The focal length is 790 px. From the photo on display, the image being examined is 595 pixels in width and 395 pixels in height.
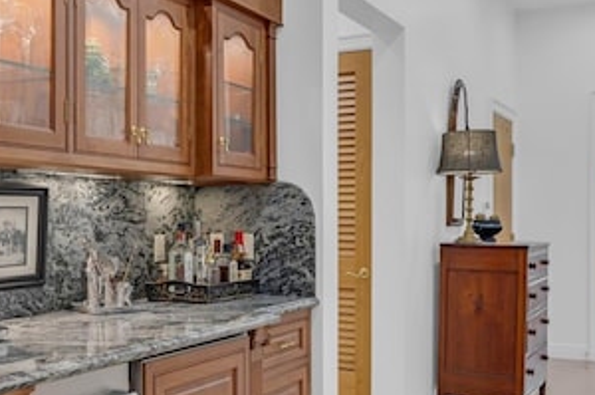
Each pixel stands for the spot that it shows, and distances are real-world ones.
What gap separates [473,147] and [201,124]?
232 centimetres

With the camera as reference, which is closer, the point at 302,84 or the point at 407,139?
the point at 302,84

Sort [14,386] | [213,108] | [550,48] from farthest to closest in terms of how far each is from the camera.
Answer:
[550,48] → [213,108] → [14,386]

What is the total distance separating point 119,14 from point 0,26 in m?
0.58

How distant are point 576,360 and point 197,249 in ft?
16.5

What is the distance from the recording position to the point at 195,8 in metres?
3.13

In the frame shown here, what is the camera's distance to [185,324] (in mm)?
2509

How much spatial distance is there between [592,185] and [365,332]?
3539 mm

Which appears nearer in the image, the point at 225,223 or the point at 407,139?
the point at 225,223

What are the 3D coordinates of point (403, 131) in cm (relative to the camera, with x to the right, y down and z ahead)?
(57, -36, 446)

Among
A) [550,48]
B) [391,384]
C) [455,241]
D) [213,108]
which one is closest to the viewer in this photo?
[213,108]

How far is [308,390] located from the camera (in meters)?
3.33

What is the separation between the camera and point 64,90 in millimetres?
2404

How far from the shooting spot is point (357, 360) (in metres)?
4.75

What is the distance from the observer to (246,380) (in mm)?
2712

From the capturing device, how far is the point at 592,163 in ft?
24.3

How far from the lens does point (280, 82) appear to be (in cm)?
354

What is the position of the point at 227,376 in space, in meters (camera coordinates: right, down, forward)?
(-0.23, 0.59, 2.57)

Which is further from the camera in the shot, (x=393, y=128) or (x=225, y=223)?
(x=393, y=128)

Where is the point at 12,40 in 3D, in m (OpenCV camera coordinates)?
(-0.83, -0.46, 2.22)

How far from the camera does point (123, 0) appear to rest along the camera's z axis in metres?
2.70

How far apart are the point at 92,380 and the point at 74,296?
93 cm

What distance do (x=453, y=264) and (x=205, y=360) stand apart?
2.77m
